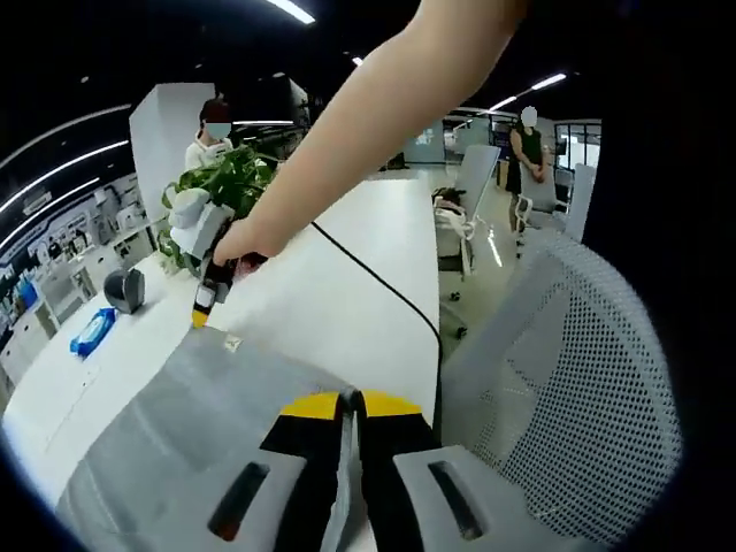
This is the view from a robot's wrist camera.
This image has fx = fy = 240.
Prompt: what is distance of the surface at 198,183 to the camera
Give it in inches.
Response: 18.5

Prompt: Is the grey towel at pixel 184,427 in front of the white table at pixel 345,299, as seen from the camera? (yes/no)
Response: Yes

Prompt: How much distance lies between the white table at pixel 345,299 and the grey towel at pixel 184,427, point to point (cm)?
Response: 31.2

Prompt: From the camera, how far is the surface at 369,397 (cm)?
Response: 9.7

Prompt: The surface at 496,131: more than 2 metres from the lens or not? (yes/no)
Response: Yes

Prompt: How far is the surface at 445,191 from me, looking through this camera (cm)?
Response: 110.8

